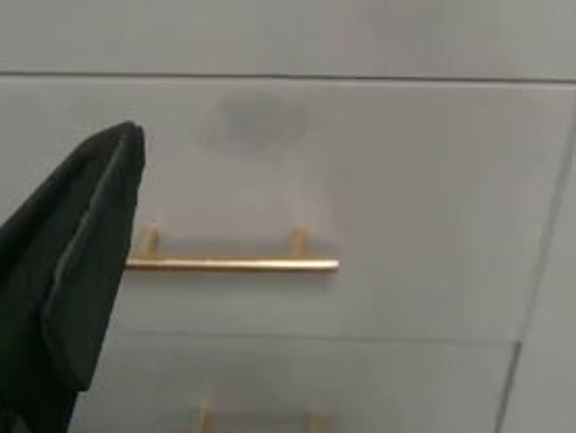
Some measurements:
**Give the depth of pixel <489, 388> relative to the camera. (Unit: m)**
0.581 m.

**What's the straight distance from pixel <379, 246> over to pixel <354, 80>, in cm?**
13.5 cm.

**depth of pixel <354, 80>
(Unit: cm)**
36.9 cm.

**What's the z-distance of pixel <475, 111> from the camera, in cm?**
37.3 cm.

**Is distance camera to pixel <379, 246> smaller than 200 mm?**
No.

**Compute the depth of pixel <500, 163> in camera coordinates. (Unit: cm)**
39.9 cm.

